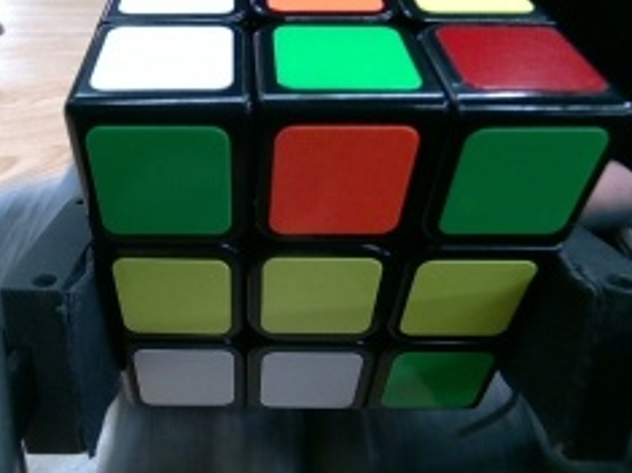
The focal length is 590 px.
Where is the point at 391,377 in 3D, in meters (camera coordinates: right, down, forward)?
(0.012, 0.022, 0.096)

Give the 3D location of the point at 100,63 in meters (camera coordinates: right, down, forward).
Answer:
(-0.026, -0.021, 0.067)

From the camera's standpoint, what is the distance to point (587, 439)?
8.2 centimetres

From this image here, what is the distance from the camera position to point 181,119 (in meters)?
0.064

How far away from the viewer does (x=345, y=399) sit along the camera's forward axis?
0.325ft

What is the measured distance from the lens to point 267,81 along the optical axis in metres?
0.066

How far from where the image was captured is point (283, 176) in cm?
7.0

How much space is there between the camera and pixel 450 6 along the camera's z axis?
0.081 m

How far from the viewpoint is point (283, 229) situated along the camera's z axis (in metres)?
0.076

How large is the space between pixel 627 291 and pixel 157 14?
0.068m

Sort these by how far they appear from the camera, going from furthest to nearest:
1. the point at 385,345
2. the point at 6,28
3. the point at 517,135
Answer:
the point at 6,28, the point at 385,345, the point at 517,135

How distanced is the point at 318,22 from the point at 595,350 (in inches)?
2.09

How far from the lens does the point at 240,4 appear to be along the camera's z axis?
3.11 inches

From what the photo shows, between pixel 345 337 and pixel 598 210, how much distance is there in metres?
0.108

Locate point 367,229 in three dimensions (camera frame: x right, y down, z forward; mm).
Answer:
(6, -1, 77)

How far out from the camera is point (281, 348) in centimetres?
9.1

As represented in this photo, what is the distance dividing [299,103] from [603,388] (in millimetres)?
52

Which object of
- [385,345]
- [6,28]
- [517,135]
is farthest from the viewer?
[6,28]

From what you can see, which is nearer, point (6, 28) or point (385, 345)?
point (385, 345)

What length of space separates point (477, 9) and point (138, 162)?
5.0cm

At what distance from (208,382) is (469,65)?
6.1 centimetres

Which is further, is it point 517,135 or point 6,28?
point 6,28
